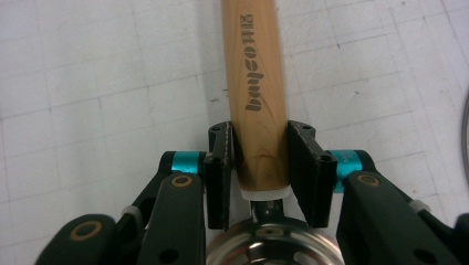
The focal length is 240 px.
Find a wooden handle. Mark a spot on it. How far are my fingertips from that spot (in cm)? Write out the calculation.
Where the fingertips would meet: at (253, 146), depth ≈ 11.2 cm
Wooden handle: at (252, 61), depth ≈ 8.5 cm
Ahead = object depth − fingertip depth = 8.5 − 11.2 = -2.7 cm
Right of the fingertips ≈ -0.2 cm
Down from the fingertips ≈ -3.2 cm
Straight-line distance = √(ahead² + right² + down²) = √((-2.7)² + (-0.2)² + (-3.2)²) = 4.2 cm
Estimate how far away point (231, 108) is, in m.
0.09
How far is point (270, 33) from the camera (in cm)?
8.7
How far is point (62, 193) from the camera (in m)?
0.11
